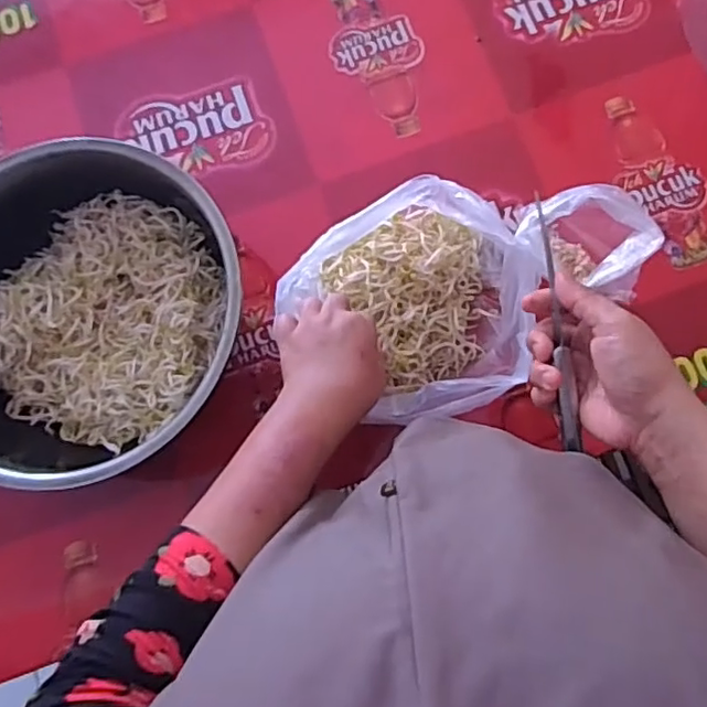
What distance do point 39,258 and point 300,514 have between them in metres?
0.409

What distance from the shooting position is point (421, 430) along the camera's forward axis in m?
0.467

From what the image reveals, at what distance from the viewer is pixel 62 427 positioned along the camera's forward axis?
0.652 meters

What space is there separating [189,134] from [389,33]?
0.245 metres

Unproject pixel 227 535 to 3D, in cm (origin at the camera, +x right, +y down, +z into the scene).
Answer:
(-7.5, 10.9, 41.7)

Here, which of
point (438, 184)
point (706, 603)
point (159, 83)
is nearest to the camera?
point (706, 603)

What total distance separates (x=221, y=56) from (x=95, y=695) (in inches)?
24.31

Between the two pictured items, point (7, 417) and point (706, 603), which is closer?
point (706, 603)

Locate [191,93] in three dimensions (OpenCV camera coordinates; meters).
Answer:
(-0.175, -0.287, 0.713)

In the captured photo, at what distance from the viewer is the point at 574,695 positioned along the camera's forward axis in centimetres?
21.9

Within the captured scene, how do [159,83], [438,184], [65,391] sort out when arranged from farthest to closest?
1. [159,83]
2. [65,391]
3. [438,184]

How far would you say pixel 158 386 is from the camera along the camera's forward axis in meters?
0.623

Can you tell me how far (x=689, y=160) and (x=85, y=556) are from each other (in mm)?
711

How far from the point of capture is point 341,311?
0.509m

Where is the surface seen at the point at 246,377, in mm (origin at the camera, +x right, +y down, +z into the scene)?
(-103, 21, 660)

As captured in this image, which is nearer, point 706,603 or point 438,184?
point 706,603

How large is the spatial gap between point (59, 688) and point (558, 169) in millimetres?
583

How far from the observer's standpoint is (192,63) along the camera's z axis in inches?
28.40

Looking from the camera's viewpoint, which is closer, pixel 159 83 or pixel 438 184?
pixel 438 184

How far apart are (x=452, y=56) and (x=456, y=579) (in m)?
0.587

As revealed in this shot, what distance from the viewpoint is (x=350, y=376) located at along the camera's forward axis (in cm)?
47.8

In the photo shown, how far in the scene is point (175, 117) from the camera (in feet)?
2.323

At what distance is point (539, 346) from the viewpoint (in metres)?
0.442
